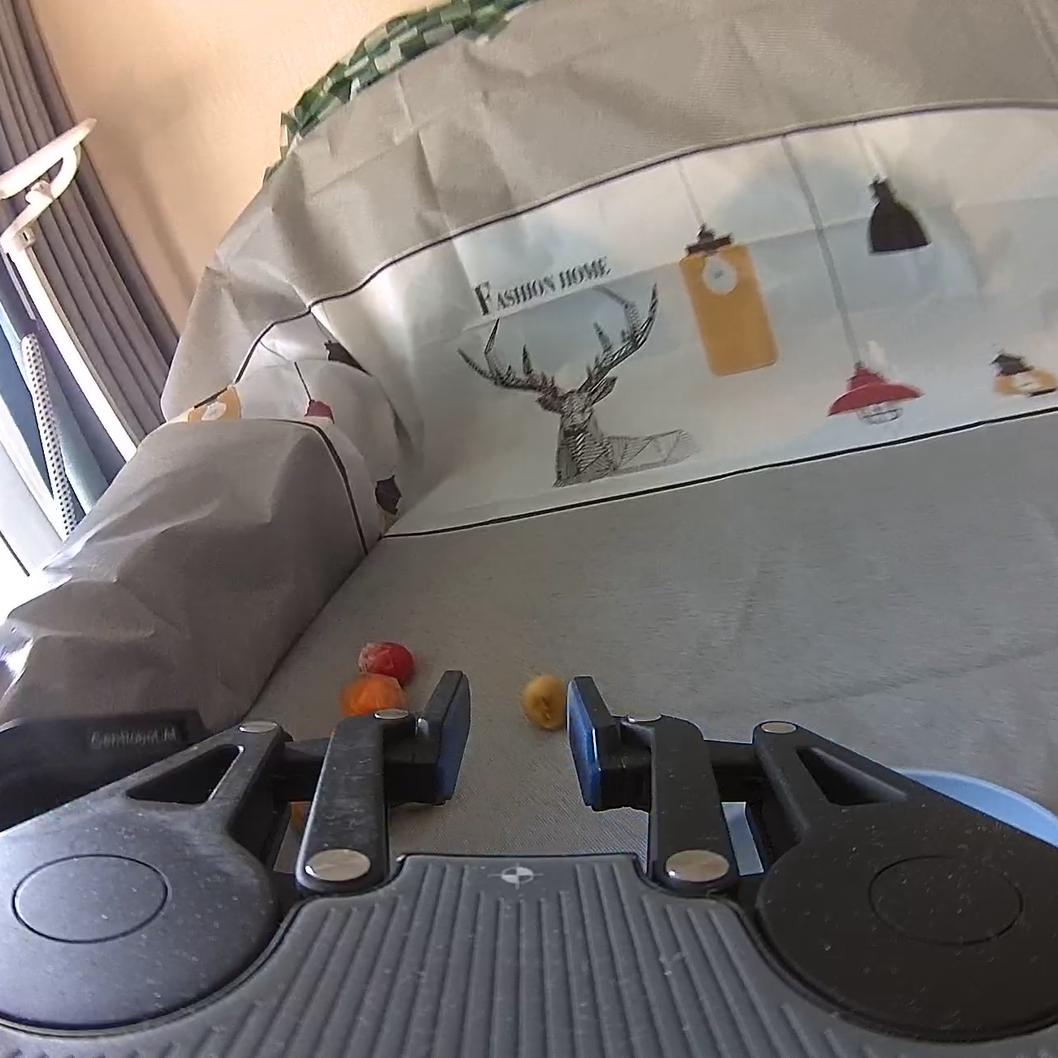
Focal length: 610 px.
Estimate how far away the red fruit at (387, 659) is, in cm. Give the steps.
Actual span ≈ 3.6 cm
Edge pixels: (361, 651), (415, 668)
Span in the image = √((415 - 361)² + (668 - 651)²) = 57 px
Depth = focal length · actual span / span in the image = 610 · 3.6 / 57 = 38.5 cm
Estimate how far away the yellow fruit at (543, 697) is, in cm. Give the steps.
Actual span ≈ 2.8 cm
Edge pixels: (543, 675), (543, 729)
Span in the image = 729 - 675 = 54 px
Depth = focal length · actual span / span in the image = 610 · 2.8 / 54 = 31.6 cm
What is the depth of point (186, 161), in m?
0.707
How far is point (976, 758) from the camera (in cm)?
18.7
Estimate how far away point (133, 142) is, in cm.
69.5
